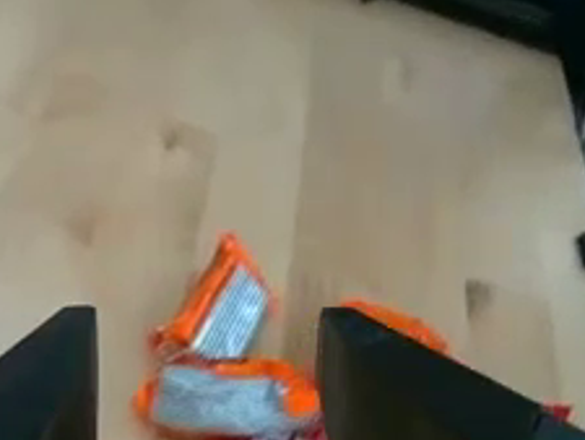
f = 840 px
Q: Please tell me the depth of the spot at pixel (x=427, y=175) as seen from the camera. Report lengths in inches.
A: approximately 20.3in
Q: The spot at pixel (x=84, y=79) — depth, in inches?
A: approximately 18.0in
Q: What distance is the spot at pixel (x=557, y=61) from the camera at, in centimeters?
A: approximately 66.8cm
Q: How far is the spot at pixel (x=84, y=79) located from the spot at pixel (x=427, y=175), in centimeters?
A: approximately 20.8cm
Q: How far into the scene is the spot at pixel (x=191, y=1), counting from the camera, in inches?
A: approximately 21.5in
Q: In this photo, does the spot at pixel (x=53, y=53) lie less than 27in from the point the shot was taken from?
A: yep
